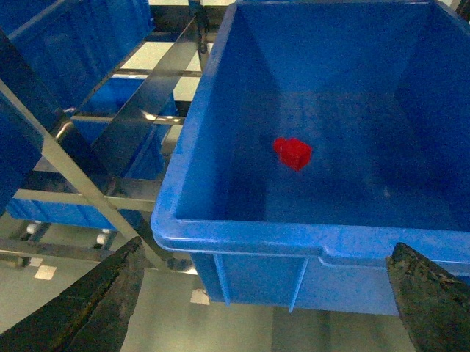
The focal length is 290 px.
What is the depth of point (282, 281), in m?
0.249
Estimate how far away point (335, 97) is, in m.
0.606
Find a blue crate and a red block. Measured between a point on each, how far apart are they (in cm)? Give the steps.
Blue crate: at (294, 242), depth ≈ 18.6 cm
Red block: at (293, 152), depth ≈ 45.0 cm
Gap across the image ≈ 9.6 cm
Depth gap = 45.0 - 18.6 = 26.4 cm
Straight-line distance = sqrt(gap across the image^2 + depth gap^2) = sqrt(9.6^2 + 26.4^2) = 28.1 cm
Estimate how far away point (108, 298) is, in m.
0.074
